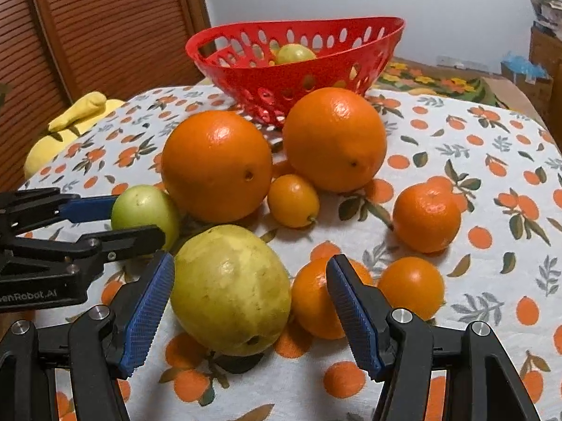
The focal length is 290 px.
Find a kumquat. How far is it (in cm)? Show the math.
Location: (293, 200)
Endpoints: (293, 174), (293, 229)
Apparent size = 229 - 174 = 55 px
Real size: about 3.7 cm
Depth = focal length * real size / apparent size = 290 * 3.7 / 55 = 19.5 cm
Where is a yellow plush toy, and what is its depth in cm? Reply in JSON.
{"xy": [70, 133], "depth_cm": 66.1}
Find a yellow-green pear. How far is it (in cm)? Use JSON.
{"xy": [231, 296], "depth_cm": 11.0}
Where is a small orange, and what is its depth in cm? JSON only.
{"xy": [317, 304], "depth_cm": 12.3}
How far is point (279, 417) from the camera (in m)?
0.105
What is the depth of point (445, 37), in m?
1.509
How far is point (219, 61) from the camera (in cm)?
34.8
